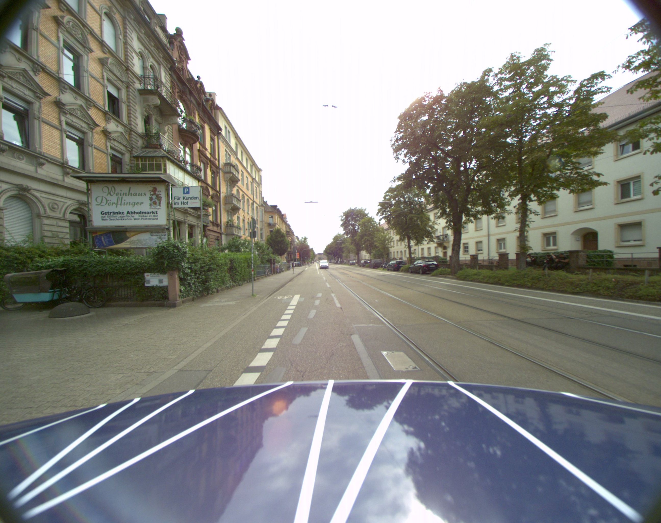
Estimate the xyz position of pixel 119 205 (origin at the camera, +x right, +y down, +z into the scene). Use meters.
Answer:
(-7.38, -2.02, 8.06)

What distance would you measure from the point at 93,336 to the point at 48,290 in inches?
138

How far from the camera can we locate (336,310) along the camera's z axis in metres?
7.73

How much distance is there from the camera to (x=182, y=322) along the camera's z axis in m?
6.71

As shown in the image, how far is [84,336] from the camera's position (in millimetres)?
5488

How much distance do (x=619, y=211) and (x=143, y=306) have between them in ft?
92.2

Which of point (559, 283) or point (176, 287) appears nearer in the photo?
point (176, 287)

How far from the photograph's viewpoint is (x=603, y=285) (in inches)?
339

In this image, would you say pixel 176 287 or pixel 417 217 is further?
pixel 417 217

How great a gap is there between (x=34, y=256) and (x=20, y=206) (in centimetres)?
222

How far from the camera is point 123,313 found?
768cm

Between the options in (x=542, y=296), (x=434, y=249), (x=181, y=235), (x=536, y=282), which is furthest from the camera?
(x=434, y=249)

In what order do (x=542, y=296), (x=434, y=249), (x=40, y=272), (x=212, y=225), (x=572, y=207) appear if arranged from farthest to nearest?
(x=434, y=249) > (x=212, y=225) > (x=572, y=207) > (x=542, y=296) > (x=40, y=272)

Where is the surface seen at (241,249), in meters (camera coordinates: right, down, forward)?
(-7.20, -1.18, 18.56)

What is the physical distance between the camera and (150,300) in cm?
795

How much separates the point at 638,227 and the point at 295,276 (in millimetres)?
25959

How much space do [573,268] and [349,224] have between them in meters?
45.0

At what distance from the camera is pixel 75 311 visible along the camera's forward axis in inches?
264

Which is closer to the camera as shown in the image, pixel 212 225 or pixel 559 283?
pixel 559 283

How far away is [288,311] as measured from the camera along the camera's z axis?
26.3 ft

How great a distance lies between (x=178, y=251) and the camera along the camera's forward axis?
7.85m

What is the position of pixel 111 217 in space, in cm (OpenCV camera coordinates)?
(-760, -160, 802)

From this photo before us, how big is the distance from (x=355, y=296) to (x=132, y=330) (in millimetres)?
7826
